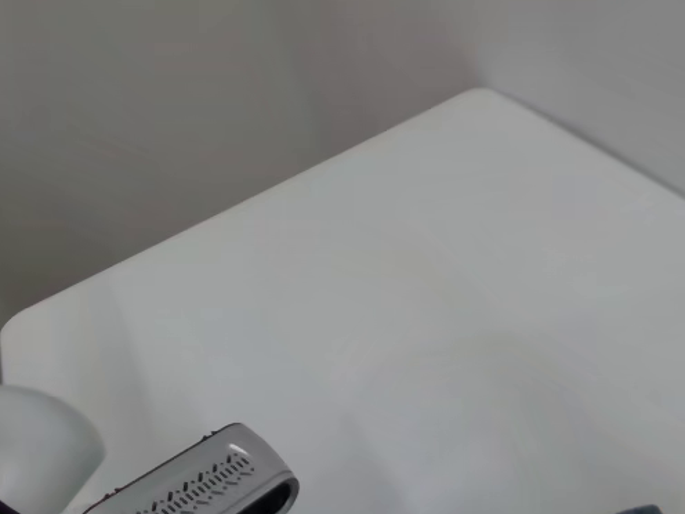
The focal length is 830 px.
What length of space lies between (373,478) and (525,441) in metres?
0.101

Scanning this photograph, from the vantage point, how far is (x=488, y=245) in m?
0.688

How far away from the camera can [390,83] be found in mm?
1012

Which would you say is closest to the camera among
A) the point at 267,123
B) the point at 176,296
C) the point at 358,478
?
the point at 358,478

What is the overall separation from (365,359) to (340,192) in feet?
0.755

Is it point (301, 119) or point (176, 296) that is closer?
point (176, 296)

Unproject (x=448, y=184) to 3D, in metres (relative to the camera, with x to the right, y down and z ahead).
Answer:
(0.097, -0.067, 0.771)

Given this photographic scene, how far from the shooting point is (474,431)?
54.9 centimetres

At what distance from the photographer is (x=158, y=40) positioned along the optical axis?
946 mm

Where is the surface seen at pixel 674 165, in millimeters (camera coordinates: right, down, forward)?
(258, -71, 660)

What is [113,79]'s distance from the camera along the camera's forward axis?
3.127 ft

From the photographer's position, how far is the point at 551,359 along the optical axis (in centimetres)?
57.9

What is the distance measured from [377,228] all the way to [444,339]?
160 millimetres

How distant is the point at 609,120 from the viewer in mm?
706

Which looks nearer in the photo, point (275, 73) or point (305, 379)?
point (305, 379)

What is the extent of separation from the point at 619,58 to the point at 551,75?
9.9 cm

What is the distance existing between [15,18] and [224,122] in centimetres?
25.8

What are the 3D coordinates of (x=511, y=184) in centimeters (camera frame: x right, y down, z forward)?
(14.9, -6.4, 74.3)

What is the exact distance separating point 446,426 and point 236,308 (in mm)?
235

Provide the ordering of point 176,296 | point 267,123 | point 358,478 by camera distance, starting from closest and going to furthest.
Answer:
1. point 358,478
2. point 176,296
3. point 267,123

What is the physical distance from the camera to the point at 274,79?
102.9cm

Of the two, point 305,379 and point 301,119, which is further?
point 301,119

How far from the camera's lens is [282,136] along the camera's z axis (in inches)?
42.44
